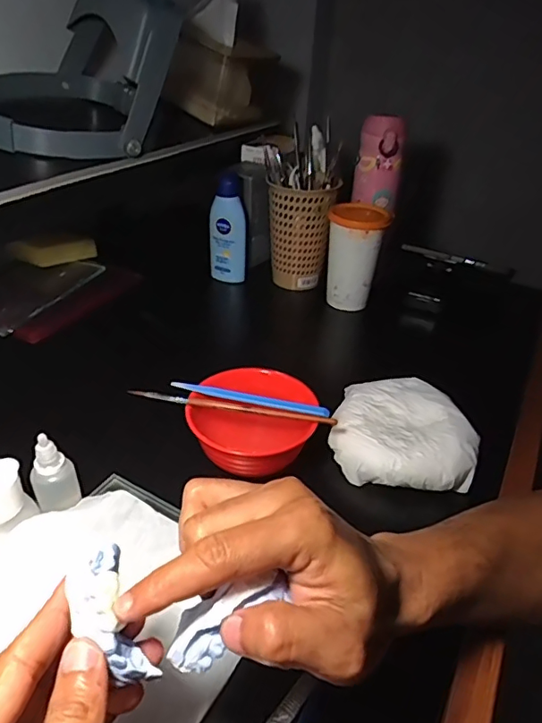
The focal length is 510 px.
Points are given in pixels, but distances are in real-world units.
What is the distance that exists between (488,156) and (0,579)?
1.00m

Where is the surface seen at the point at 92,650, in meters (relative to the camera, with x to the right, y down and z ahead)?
(-0.072, 0.117, 0.207)

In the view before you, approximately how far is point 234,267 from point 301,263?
0.312 ft

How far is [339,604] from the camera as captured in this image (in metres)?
0.23

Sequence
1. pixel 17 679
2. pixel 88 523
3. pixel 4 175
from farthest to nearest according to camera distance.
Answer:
pixel 4 175 → pixel 88 523 → pixel 17 679

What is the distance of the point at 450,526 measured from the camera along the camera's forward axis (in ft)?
1.03

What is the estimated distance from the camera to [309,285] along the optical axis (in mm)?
728

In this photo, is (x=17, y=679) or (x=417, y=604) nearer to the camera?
(x=17, y=679)

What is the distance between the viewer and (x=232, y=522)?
247 millimetres

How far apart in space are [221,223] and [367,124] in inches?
8.81

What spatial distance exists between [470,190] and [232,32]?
0.56 metres

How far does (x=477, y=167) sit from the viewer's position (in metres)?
1.00

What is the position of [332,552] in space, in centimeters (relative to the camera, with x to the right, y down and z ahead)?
(2.7, 8.6, 23.0)

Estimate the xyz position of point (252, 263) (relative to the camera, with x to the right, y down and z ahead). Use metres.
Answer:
(-0.027, -0.145, 0.761)

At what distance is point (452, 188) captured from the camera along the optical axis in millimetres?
992

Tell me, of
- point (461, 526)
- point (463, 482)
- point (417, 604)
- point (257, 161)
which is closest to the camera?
point (417, 604)

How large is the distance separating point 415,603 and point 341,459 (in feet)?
0.60

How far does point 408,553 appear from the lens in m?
0.28

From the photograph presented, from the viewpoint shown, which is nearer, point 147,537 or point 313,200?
point 147,537

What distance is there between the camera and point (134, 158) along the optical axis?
58.5 centimetres

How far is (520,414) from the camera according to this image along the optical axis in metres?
0.70

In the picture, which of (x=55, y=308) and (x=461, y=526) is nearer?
(x=461, y=526)

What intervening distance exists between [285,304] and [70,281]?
299 mm
